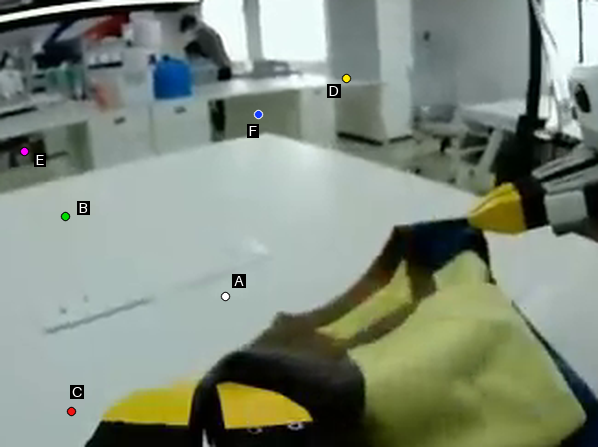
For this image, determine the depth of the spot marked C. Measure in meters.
0.25 m
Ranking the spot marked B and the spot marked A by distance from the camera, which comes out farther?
the spot marked B
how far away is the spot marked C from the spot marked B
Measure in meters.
0.47 m
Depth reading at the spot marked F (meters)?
3.38 m
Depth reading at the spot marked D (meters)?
4.29 m
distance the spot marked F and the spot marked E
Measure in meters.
2.88 m
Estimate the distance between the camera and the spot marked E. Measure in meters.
3.74 m
